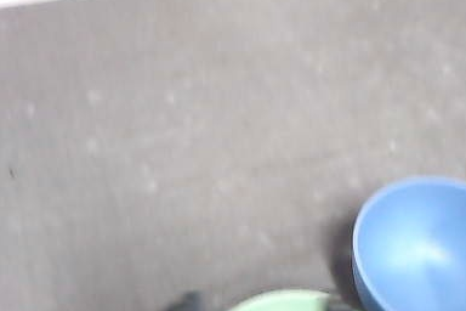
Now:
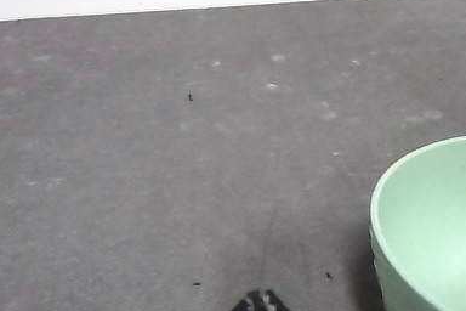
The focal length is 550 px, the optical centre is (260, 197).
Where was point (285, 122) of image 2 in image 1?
[111, 199]
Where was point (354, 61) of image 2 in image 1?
[169, 98]
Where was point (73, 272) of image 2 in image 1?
out of view
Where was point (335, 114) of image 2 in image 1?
[156, 183]
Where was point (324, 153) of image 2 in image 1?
[149, 240]
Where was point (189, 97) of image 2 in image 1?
[12, 172]
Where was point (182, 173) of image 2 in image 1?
[23, 286]
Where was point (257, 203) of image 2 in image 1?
out of view
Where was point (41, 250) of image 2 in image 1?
out of view
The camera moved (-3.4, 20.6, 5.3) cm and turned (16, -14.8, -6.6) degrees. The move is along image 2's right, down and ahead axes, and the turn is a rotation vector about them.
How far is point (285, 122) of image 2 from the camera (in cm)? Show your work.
Same point in image 1: (111, 199)
Lens distortion: small
Corrected for the turn = (111, 199) rotated by (-16, 14.8, 6.6) degrees = (246, 345)
Parallax in y = 345 - 122 = 223 px
Pixels from centre = 345 - 197 = 148 px
Depth = (focal length * move down - pixels from centre * move ahead) / parallax = (550 * 20.6 - 148 * 5.3) / 223 = (11330 - 784.4) / 223 = 10545.6 / 223 = 47.3 cm
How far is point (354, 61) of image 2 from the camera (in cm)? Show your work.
Same point in image 1: (169, 98)
Lens distortion: small
Corrected for the turn = (169, 98) rotated by (-16, 14.8, 6.6) degrees = (316, 252)
Parallax in y = 252 - 61 = 191 px
Pixels from centre = 252 - 197 = 55 px
Depth = (focal length * move down - pixels from centre * move ahead) / parallax = (550 * 20.6 - 55 * 5.3) / 191 = (11330 - 291.5) / 191 = 11038.5 / 191 = 57.8 cm
